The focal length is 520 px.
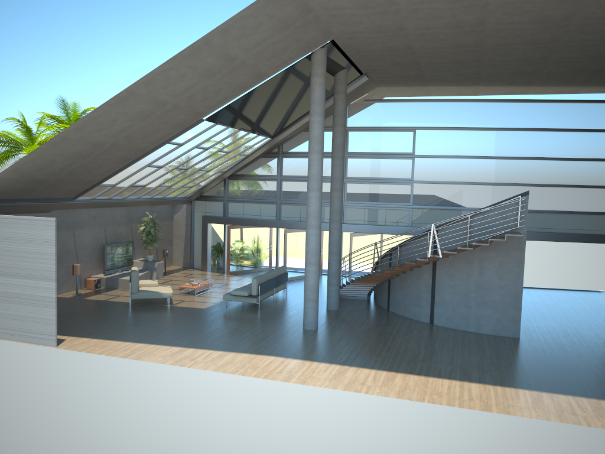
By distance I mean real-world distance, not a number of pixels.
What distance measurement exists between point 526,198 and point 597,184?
666 cm

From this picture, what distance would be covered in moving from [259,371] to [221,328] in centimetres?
319

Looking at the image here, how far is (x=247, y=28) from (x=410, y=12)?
330cm

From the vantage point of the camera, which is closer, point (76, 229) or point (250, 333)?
point (250, 333)

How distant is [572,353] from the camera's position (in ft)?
38.9

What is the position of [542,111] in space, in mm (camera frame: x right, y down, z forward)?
(8095, -3893, 17659)

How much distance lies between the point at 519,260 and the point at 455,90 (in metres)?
8.06

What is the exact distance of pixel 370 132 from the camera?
736 inches

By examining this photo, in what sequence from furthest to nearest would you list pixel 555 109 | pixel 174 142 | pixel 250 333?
pixel 555 109, pixel 174 142, pixel 250 333

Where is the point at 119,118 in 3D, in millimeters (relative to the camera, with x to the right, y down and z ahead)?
(-3978, -2351, 11362)

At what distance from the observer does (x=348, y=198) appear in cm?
1909

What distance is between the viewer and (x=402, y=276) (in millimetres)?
14830

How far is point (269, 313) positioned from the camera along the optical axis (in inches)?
581

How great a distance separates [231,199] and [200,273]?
126 inches

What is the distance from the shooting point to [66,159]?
12174 mm

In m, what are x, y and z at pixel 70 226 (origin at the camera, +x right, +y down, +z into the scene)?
(-7.36, -0.03, 16.63)

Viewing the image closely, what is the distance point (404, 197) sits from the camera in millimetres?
18575

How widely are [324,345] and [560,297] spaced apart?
10.6m

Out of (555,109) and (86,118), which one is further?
(555,109)

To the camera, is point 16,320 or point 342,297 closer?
point 16,320

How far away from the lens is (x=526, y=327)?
46.1ft

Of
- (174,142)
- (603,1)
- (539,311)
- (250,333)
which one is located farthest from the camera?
(539,311)

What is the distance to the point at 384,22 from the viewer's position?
36.7 ft
